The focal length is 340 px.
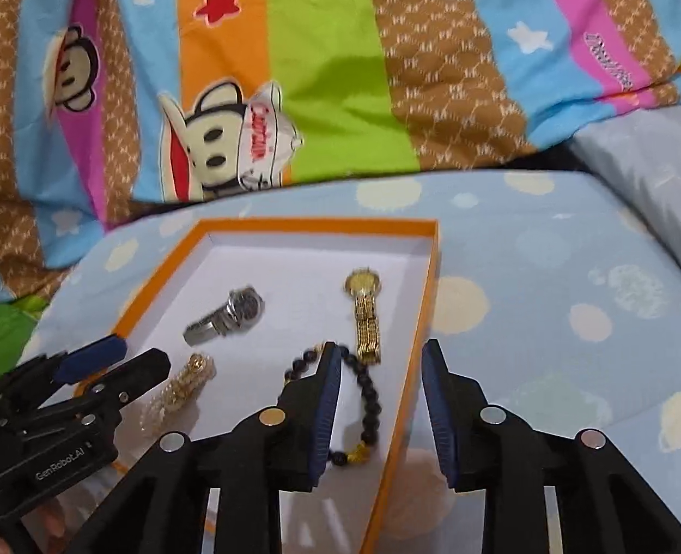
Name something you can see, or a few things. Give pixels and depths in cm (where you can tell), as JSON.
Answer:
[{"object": "dark bead bracelet", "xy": [365, 393]}, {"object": "gold watch", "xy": [365, 314], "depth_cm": 20.0}, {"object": "silver watch", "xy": [226, 315], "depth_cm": 21.3}]

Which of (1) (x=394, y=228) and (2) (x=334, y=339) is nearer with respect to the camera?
(2) (x=334, y=339)

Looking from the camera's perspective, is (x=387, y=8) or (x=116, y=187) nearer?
(x=387, y=8)

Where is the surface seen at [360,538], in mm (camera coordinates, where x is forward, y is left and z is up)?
(114, -5, -113)

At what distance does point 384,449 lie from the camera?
14.3cm

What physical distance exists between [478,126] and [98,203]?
60.9 centimetres

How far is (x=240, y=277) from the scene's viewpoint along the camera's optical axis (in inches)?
10.15

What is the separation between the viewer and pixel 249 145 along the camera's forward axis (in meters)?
0.402

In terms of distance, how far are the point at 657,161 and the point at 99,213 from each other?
79.1 centimetres

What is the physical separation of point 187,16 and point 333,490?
557 mm

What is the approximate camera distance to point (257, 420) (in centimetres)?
7.7

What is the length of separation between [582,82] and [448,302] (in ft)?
1.175

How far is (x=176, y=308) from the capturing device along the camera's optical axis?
25.0 cm

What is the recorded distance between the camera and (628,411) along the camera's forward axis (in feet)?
0.374

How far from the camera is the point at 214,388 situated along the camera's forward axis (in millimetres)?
189

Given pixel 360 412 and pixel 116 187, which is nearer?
pixel 360 412

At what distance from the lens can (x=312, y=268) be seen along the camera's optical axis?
24.7 cm

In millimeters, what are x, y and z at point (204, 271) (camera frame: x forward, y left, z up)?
(276, 118, 4)
